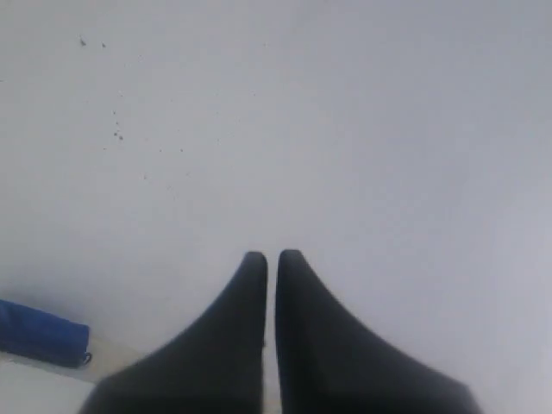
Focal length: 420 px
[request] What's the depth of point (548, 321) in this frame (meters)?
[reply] The camera is separated from point (548, 321) by 1.068 m.
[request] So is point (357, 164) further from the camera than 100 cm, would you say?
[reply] no
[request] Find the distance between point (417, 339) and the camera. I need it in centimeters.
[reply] Point (417, 339) has a depth from the camera of 95.1 cm.
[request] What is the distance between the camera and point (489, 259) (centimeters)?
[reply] The estimated depth of point (489, 259) from the camera is 94.7 cm.
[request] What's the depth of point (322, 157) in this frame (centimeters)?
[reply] The camera is separated from point (322, 157) by 77.4 cm.
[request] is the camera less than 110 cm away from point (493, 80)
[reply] yes
